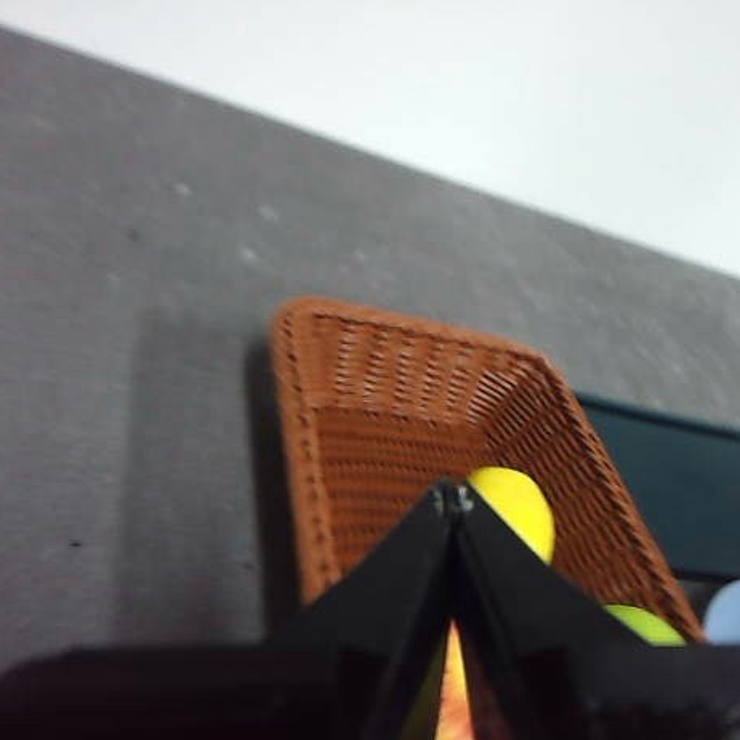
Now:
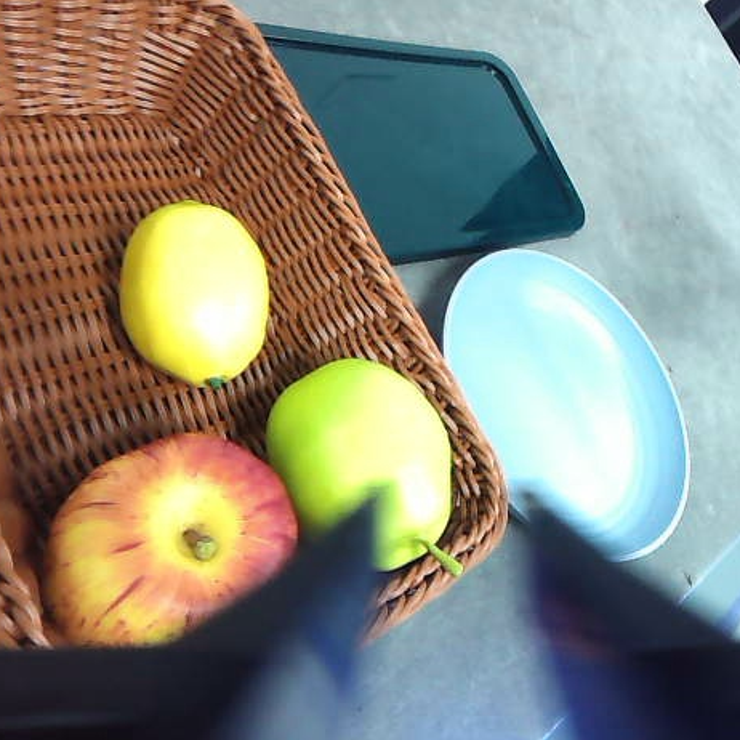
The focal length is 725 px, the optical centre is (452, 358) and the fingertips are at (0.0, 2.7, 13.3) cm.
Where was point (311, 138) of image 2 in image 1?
[594, 444]
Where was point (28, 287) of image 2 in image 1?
[378, 517]
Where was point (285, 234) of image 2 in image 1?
[569, 515]
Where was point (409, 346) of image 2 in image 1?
[672, 617]
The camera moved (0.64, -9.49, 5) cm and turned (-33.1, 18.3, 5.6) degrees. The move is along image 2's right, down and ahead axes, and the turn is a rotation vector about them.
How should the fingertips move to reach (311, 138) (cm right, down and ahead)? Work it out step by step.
Same point in image 1: (594, 444)
Lens distortion: small
With the camera's turn undone = (594, 444) rotated by (33.1, -18.3, -5.6) degrees = (342, -7)
Disparity in y = -7 - 138 = -145 px
Pixels from centre = -7 - 358 = -365 px
Depth = (focal length · move down - pixels from centre · move ahead) / disparity = (725 · (-9.49) - (-365) · 5) / (-145) = (-6880.25 - (-1825)) / (-145) = -5055.25 / (-145) = 34.9 cm
Right of the camera = (x - centre x) · depth / focal length = (311 - 452) · 34.9 / 725 = -6.8 cm
Down from the camera = (y - centre y) · depth / focal length = (138 - 358) · 34.9 / 725 = -10.6 cm
Offset = (right, down, depth) - fingertips = (-6.8, -10.6, 34.9) - (0.0, 2.7, 13.3) = (-6.8, -13.3, 21.6) cm
Between the fingers? no
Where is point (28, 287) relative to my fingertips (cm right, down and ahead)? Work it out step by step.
Same point in image 1: (378, 517)
Lens distortion: small
With the camera's turn undone = (378, 517) rotated by (33.1, -18.3, -5.6) degrees = (108, 96)
Disparity in y = 96 - 287 = -191 px
Pixels from centre = 96 - 358 = -262 px
Depth = (focal length · move down - pixels from centre · move ahead) / disparity = (725 · (-9.49) - (-262) · 5) / (-191) = (-6880.25 - (-1310)) / (-191) = -5570.25 / (-191) = 29.2 cm
Right of the camera ≈ -16.9 cm
Down from the camera ≈ -2.8 cm
Offset = (right, down, depth) - fingertips = (-16.9, -2.8, 29.2) - (0.0, 2.7, 13.3) = (-16.9, -5.5, 15.9) cm
Between the fingers? no
